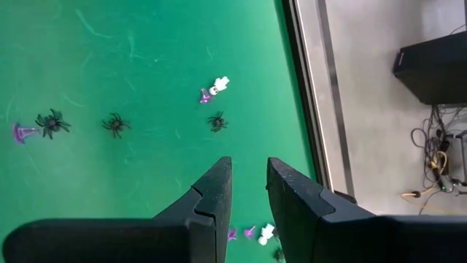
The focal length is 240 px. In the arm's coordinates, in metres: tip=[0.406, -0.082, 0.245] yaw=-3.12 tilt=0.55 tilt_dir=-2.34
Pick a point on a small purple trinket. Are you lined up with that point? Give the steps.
Small purple trinket: pixel (22, 132)
Where the gripper would land: (169, 145)
Error right in the image ≈ -0.165 m
Error up in the image ≈ 0.018 m
Image right, in the arm's axes = (cos(yaw), sin(yaw)) = (cos(-3.12), sin(-3.12)) = (-1.000, -0.022)
Image up, in the arm's axes = (-sin(yaw), cos(yaw)) = (0.022, -1.000)
Move = error right * image right + error up * image up = -0.165 * (-1.000, -0.022) + 0.018 * (0.022, -1.000) = (0.165, -0.014) m
Target = tip + move = (0.406, -0.082) + (0.165, -0.014) = (0.571, -0.096) m
Distance to move = sqrt(0.165^2 + (-0.014)^2) = 0.166 m
Lined up (within 0.02 m)? 0.166 >= 0.02, so no
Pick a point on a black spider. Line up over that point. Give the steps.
Black spider: pixel (52, 123)
Where the gripper would land: (169, 145)
Error right in the image ≈ -0.137 m
Error up in the image ≈ 0.029 m
Image right, in the arm's axes = (cos(yaw), sin(yaw)) = (cos(-3.12), sin(-3.12)) = (-1.000, -0.022)
Image up, in the arm's axes = (-sin(yaw), cos(yaw)) = (0.022, -1.000)
Move = error right * image right + error up * image up = -0.137 * (-1.000, -0.022) + 0.029 * (0.022, -1.000) = (0.138, -0.026) m
Target = tip + move = (0.406, -0.082) + (0.138, -0.026) = (0.544, -0.108) m
Distance to move = sqrt(0.138^2 + (-0.026)^2) = 0.140 m
Lined up before the move (within 0.02 m)? 0.140 >= 0.02, so no
